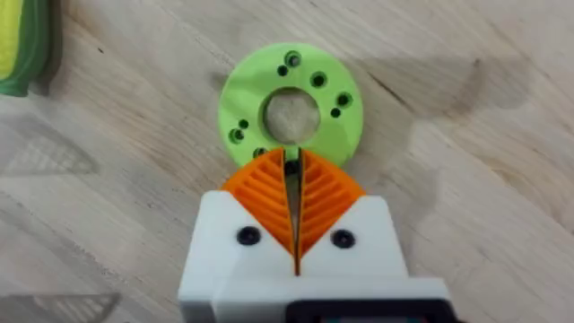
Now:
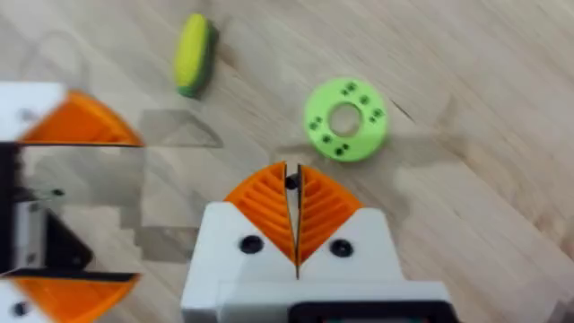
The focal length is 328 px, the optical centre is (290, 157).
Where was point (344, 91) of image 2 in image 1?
[283, 69]
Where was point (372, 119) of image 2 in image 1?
[335, 111]
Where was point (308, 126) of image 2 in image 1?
[231, 134]
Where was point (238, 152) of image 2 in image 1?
[125, 177]
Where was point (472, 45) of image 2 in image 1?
out of view
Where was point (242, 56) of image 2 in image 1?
[108, 15]
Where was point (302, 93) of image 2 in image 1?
[218, 73]
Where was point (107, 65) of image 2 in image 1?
out of view
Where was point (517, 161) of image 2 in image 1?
out of view
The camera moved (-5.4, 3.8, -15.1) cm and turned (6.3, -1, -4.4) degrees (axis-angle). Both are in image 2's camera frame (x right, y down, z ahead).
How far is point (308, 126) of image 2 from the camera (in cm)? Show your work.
Same point in image 1: (231, 134)
Lens distortion: small
Corrected for the turn = (231, 134) rotated by (-6.3, 1, 4.4) degrees = (238, 166)
Disparity in x = 238 - 308 = -70 px
Pixels from centre = 238 - 290 = -52 px
Depth = (focal length * move right - pixels from centre * move ahead) / disparity = (328 * (-5.4) - (-52) * (-15.1)) / (-70) = (-1771.2 - 785.2) / (-70) = -2556.4 / (-70) = 36.5 cm
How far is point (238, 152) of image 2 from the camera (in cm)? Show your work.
Same point in image 1: (125, 177)
Lens distortion: small
Corrected for the turn = (125, 177) rotated by (-6.3, 1, 4.4) degrees = (128, 201)
Disparity in x = 128 - 238 = -110 px
Pixels from centre = 128 - 290 = -162 px
Depth = (focal length * move right - pixels from centre * move ahead) / disparity = (328 * (-5.4) - (-162) * (-15.1)) / (-110) = (-1771.2 - 2446.2) / (-110) = -4217.4 / (-110) = 38.3 cm
